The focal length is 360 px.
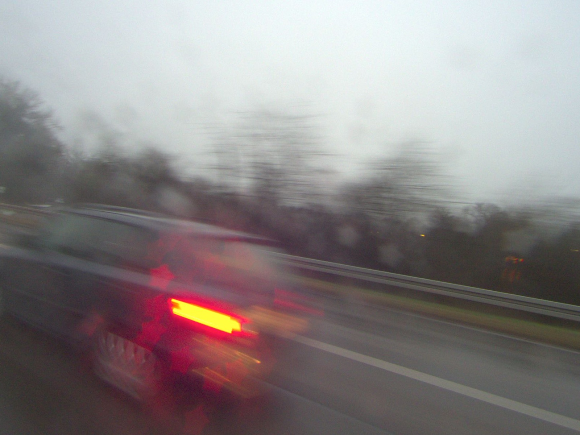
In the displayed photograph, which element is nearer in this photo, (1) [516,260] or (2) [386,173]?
(1) [516,260]

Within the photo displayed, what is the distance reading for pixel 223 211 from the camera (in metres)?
20.5

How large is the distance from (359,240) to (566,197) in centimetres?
945

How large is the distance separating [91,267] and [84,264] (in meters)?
0.07

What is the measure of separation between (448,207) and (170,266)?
17.6 m

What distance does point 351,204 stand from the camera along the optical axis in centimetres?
1964

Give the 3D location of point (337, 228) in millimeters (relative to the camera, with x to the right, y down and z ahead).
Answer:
(2996, 669, 22892)

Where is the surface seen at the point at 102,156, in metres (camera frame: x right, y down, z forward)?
(-14.65, -4.63, 27.63)

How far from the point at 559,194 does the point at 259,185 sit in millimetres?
15177

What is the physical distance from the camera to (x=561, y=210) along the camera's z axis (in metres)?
16.9

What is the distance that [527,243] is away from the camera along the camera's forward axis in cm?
1700

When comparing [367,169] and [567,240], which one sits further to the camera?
[367,169]

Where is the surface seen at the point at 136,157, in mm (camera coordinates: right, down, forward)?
(-11222, -4177, 25873)

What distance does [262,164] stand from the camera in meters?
18.5

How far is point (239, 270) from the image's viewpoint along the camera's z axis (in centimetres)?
258

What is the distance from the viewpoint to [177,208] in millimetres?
22944

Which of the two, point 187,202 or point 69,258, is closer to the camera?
point 69,258

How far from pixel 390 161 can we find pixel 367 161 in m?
1.51

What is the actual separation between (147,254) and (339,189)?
1687 centimetres

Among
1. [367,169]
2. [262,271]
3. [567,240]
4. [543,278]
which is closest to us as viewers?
[262,271]

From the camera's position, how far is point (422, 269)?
17565 millimetres

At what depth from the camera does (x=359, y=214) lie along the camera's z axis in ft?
63.0

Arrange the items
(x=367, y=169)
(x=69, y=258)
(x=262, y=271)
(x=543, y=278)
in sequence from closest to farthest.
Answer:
(x=262, y=271)
(x=69, y=258)
(x=543, y=278)
(x=367, y=169)
